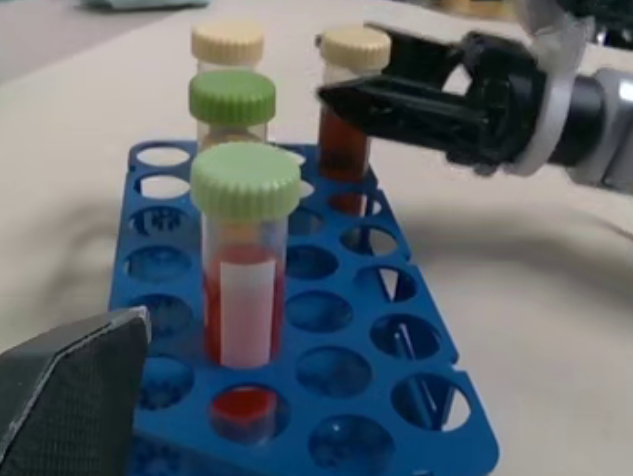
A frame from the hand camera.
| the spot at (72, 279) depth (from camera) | 349 mm. |
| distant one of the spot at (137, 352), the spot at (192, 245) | The spot at (192, 245). |
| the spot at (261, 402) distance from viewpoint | 241 mm. |
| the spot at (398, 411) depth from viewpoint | 251 mm. |
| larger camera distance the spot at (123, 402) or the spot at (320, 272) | The spot at (320, 272). |
